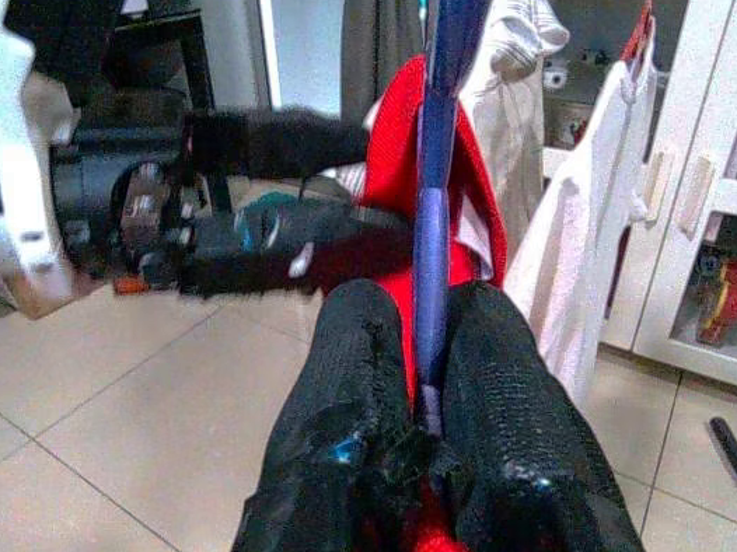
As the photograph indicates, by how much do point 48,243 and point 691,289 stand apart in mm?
1208

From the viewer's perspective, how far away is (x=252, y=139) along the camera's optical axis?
0.622 ft

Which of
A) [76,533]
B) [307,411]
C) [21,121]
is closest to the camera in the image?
[307,411]

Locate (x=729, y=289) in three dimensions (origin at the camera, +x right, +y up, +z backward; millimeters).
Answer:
(676, -25, -1061)

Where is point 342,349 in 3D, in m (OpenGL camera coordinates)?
(-0.003, -0.009, -0.071)

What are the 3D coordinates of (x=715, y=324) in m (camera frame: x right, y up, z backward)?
(0.673, -0.094, -1.101)

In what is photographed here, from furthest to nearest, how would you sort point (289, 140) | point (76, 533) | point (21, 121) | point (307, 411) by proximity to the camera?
point (76, 533)
point (289, 140)
point (21, 121)
point (307, 411)

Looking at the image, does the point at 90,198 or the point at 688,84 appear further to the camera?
the point at 688,84

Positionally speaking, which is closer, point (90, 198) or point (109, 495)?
point (90, 198)

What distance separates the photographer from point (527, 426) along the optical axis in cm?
6.2

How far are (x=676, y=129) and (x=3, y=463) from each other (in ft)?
4.237

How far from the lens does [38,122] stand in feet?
0.454

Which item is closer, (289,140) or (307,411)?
(307,411)

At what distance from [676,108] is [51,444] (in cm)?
122.8

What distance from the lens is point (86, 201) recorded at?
147mm

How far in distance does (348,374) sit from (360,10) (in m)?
1.233

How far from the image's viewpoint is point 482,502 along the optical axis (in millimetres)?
59

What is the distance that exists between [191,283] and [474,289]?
0.085 meters

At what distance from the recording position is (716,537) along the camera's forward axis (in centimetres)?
84.9

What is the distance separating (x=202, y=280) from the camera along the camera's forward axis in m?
0.146

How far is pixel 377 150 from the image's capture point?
0.156 meters

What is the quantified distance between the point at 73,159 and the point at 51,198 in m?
0.012

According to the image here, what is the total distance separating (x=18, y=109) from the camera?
0.132 m
